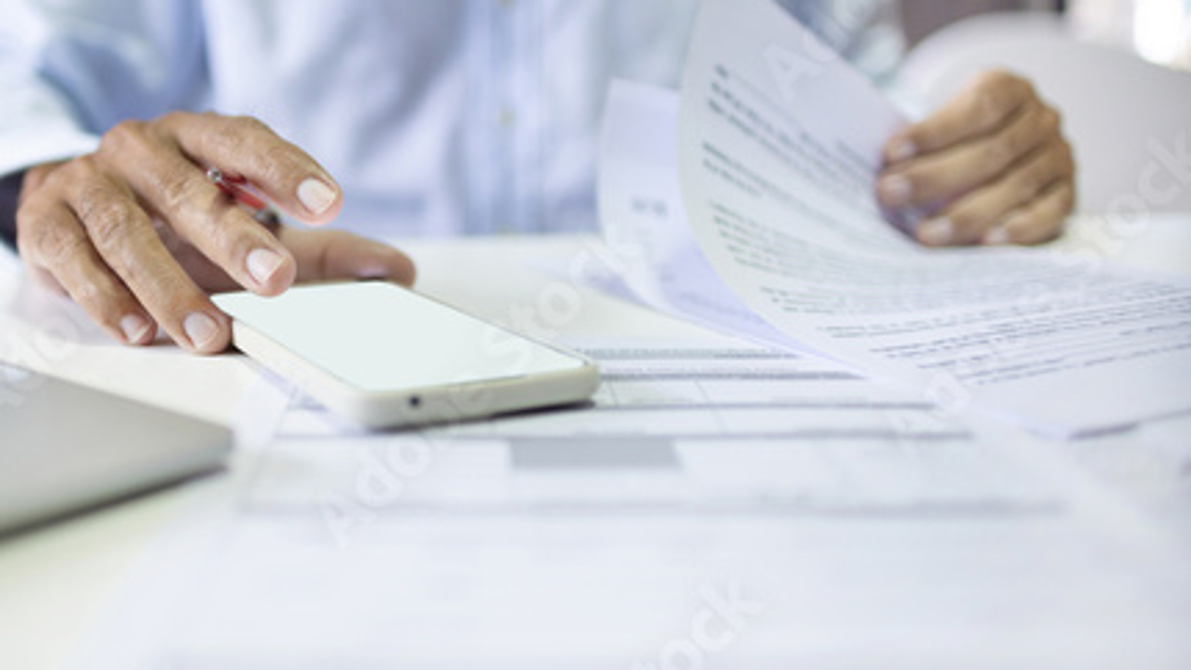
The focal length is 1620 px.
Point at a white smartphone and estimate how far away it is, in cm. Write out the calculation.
Pixel: (403, 355)
Endpoints: (214, 300), (594, 391)
Size in the image = sqrt((594 - 214)^2 + (391 - 300)^2) = 391 px
Actual size: about 12.3 cm
Distance from the camera = focal length * actual size / size in the image = 1620 * 12.3 / 391 = 51.0 cm
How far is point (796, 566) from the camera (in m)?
0.407
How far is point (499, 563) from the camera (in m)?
0.407
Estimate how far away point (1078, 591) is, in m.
0.397
